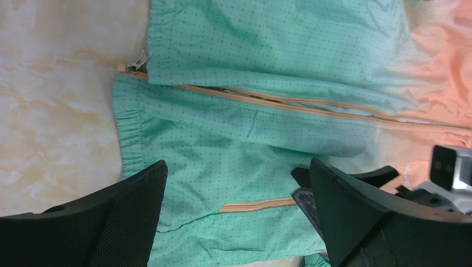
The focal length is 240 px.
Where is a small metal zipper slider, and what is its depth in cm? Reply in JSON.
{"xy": [133, 68], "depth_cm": 20.4}
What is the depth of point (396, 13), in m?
0.32
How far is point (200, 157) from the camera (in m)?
0.25
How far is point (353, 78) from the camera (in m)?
0.31
